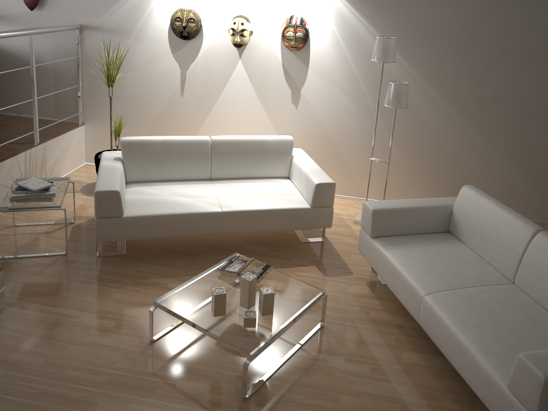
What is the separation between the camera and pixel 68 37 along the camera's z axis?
512cm

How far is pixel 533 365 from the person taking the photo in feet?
7.23

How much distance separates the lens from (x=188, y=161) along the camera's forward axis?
425cm

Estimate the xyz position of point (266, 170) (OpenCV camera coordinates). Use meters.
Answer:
(-0.06, -0.31, 4.45)

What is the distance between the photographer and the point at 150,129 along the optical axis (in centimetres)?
534

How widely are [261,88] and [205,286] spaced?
2.43 meters

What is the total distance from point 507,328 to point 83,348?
226 cm

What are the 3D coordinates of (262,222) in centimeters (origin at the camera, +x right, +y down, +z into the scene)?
(-9, 12, 394)

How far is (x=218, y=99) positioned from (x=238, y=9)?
3.01ft

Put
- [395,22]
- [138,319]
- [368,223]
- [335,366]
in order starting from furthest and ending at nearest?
[395,22] > [368,223] > [138,319] > [335,366]

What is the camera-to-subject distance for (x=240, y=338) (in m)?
2.76

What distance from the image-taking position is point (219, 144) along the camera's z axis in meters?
4.31

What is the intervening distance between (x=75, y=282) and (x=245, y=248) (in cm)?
126

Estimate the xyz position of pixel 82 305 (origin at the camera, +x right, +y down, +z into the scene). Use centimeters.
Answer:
(-119, 61, 335)

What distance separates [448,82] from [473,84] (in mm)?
225

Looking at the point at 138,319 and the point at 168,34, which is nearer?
the point at 138,319

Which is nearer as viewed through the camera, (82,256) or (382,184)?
(82,256)

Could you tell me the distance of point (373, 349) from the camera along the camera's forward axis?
314cm

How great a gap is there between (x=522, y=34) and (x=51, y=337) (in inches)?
170

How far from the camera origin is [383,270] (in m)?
3.42

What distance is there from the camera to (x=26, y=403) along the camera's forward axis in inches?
104

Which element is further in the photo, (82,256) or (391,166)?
(391,166)

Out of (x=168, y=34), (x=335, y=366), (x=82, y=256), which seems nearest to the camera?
(x=335, y=366)
